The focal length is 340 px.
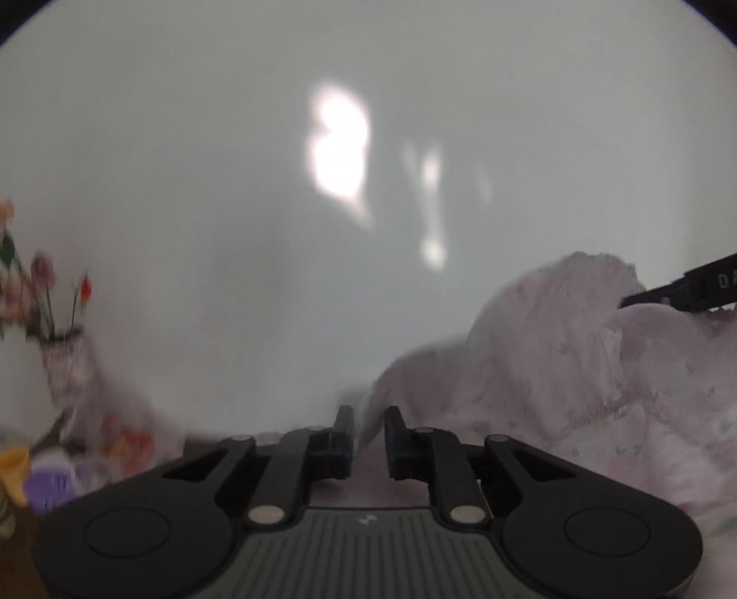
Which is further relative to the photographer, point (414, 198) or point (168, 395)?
point (168, 395)

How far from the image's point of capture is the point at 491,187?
526 millimetres

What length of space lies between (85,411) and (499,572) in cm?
73.7

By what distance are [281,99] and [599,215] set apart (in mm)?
630

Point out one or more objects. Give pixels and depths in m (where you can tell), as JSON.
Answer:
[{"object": "white wall", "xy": [231, 184], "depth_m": 0.511}, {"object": "plastic bag", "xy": [125, 443], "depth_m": 0.477}, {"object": "purple tissue pack", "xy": [46, 484]}, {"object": "pink floral garment", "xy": [576, 369]}]

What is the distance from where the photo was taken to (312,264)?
1.843 ft

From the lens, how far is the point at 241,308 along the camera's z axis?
1.905 ft

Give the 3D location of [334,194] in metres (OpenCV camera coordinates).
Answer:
(-0.055, -0.230, 0.526)

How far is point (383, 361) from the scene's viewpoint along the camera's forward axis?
2.030 feet

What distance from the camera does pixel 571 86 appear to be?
44.9cm

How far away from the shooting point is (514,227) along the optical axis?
548 millimetres

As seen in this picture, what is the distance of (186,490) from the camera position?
0.203 feet

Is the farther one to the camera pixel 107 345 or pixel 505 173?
pixel 107 345

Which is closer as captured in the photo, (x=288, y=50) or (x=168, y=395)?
(x=288, y=50)

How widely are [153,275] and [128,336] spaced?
0.489 ft

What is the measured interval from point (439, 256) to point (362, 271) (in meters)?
0.133

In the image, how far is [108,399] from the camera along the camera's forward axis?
1.787ft

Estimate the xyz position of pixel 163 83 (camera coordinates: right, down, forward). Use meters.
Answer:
(-0.390, -0.478, 0.429)
